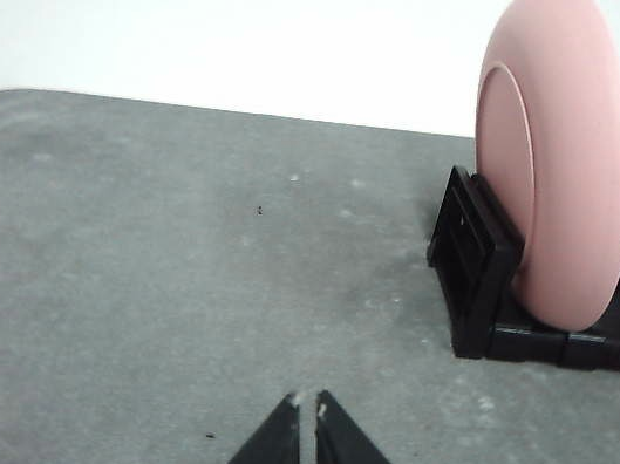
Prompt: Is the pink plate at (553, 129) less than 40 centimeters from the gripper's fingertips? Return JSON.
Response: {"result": true}

